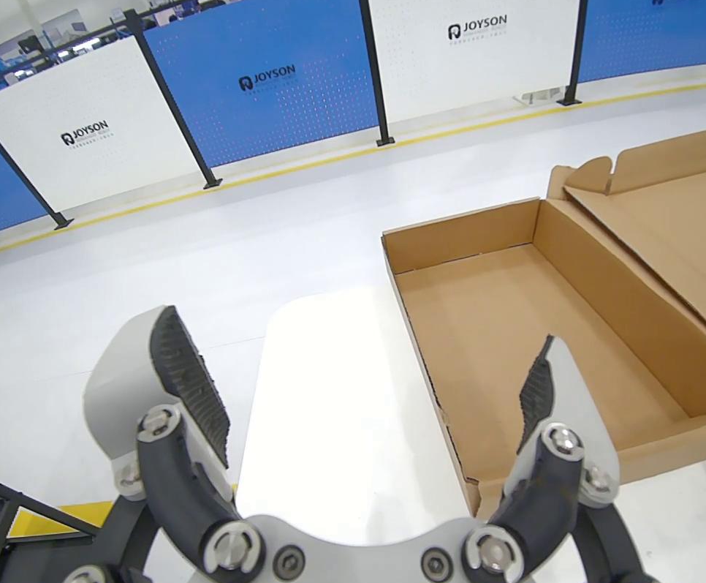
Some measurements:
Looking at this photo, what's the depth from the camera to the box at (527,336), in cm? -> About 36.8cm.
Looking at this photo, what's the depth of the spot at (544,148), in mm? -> About 2231mm.
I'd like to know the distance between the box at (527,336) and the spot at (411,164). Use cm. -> About 225.6cm.
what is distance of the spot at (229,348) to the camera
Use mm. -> About 1479mm.
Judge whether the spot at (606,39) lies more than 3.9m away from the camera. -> No.
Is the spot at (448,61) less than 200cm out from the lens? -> No.
